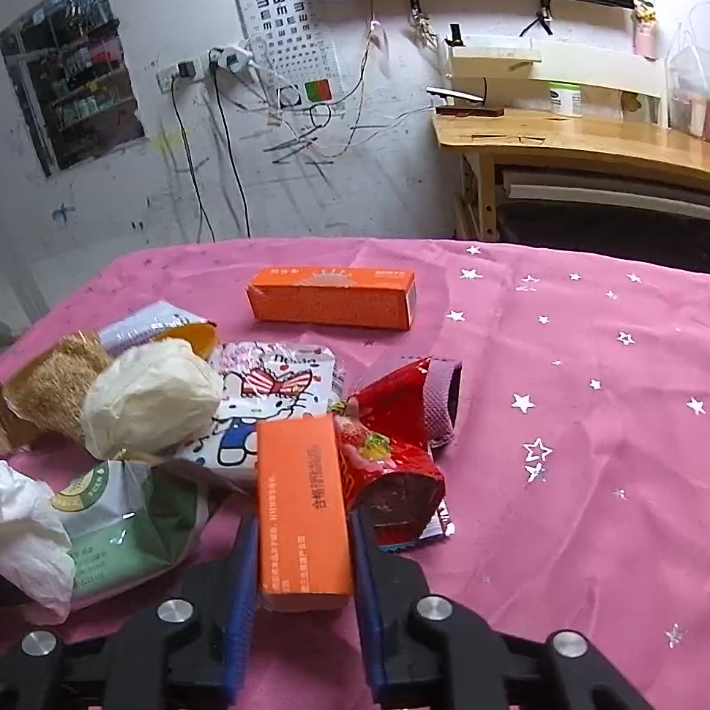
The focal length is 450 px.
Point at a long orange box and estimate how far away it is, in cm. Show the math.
Pixel: (331, 297)
Opposite edges: (329, 326), (332, 267)
Span in the image = √((332 − 329)² + (326 − 267)²) = 59 px
True span ≈ 3.3 cm
Distance from the camera = focal length × true span ÷ span in the image = 450 × 3.3 ÷ 59 = 25.2 cm
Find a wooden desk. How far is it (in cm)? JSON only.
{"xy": [630, 151], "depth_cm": 54.8}
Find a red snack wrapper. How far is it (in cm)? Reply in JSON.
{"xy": [389, 458], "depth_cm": 13.3}
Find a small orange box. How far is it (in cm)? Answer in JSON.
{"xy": [302, 502], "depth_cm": 11.7}
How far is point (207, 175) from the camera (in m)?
1.417
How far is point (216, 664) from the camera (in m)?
0.070
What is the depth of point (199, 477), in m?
0.144
